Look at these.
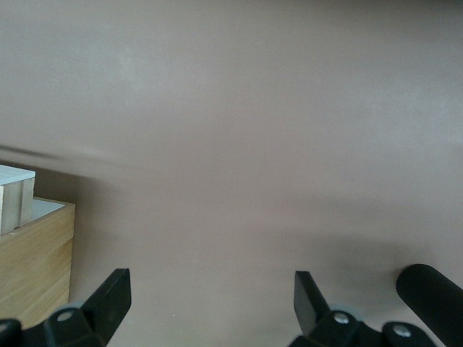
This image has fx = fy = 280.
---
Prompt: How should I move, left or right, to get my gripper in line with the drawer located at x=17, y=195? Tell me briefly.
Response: Left, that's it.

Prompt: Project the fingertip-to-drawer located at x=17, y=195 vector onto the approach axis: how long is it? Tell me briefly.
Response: Close to 10.5 inches.

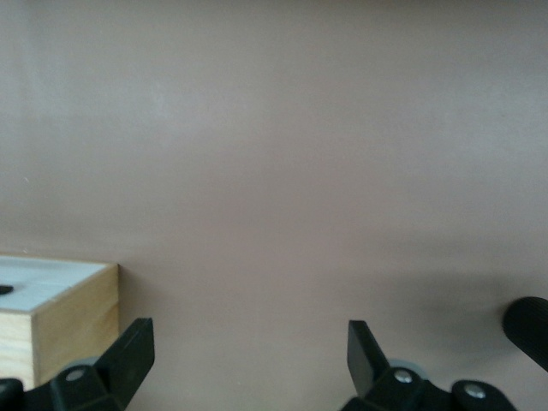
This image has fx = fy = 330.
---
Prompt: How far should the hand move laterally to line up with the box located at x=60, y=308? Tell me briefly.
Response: It comes to 11.4 inches left.

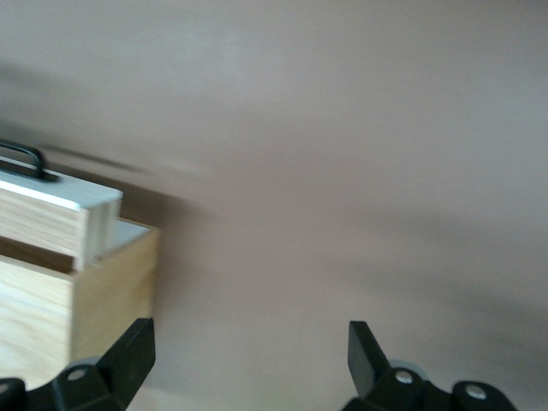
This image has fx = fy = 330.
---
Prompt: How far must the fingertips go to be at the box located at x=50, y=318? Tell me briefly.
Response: About 13.9 inches straight-line.

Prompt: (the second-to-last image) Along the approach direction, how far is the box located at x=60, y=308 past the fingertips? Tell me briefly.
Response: 11.4 inches more.

